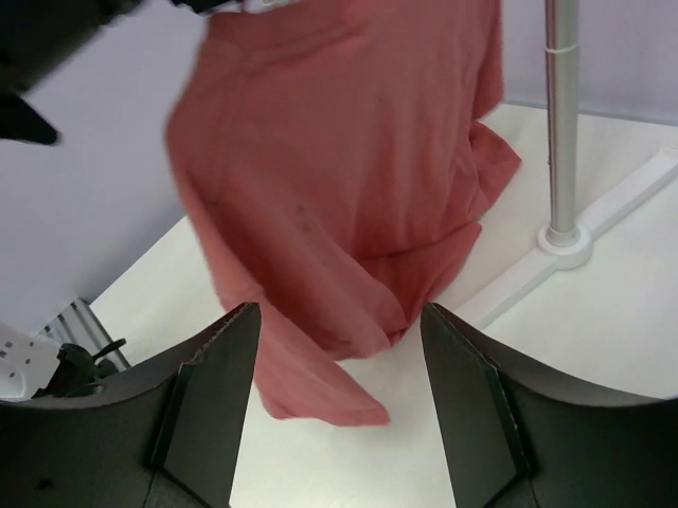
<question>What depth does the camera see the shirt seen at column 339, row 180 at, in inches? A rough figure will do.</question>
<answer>13 inches</answer>
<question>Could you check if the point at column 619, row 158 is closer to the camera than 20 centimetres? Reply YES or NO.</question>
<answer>NO</answer>
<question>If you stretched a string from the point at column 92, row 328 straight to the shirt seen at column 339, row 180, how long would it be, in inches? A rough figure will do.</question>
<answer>24 inches</answer>
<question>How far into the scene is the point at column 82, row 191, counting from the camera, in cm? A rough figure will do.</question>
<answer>72 centimetres</answer>
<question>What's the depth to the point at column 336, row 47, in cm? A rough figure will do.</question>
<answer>27 centimetres</answer>
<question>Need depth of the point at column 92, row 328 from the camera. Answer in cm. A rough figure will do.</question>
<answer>72 centimetres</answer>
